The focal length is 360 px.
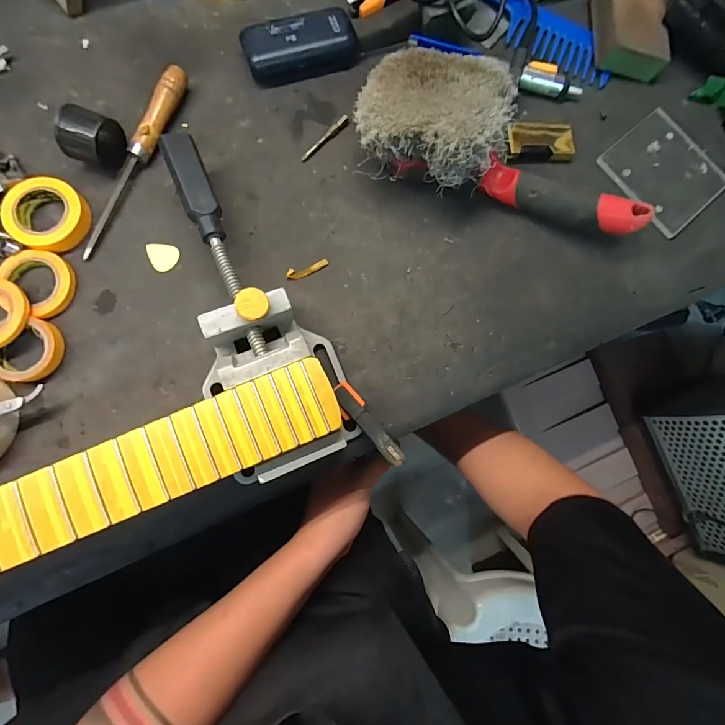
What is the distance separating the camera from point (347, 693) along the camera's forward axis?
9.77 inches

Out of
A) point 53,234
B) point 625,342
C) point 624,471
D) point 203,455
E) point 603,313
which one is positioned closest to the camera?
point 203,455

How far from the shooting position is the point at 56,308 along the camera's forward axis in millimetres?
302

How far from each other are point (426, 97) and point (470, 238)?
12.5cm

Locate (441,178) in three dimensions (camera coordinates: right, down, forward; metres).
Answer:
(0.068, -0.158, 0.311)

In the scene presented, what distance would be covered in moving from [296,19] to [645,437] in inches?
33.96

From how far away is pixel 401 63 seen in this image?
0.976 ft

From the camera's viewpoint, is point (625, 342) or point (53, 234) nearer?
point (53, 234)

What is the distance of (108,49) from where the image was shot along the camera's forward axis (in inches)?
13.51

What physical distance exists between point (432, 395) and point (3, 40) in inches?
20.24

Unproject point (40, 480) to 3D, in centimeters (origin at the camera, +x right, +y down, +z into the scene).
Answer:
(-20.4, 7.4, 22.9)

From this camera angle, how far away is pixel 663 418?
26.42 inches

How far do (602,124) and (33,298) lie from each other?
57.6 centimetres

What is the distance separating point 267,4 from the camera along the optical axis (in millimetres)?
371

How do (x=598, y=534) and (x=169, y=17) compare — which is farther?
(x=169, y=17)

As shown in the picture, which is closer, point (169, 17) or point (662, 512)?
point (169, 17)

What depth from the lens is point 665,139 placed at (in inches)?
15.30

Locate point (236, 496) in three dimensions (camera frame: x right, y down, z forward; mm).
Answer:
(-115, 122, 329)

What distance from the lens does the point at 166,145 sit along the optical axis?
0.287m

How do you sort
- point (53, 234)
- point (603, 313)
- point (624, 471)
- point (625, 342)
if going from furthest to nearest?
point (624, 471), point (625, 342), point (603, 313), point (53, 234)

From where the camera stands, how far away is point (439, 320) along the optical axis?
33.9cm

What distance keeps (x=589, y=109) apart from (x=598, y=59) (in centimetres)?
5.4

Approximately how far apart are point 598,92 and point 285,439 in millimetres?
487
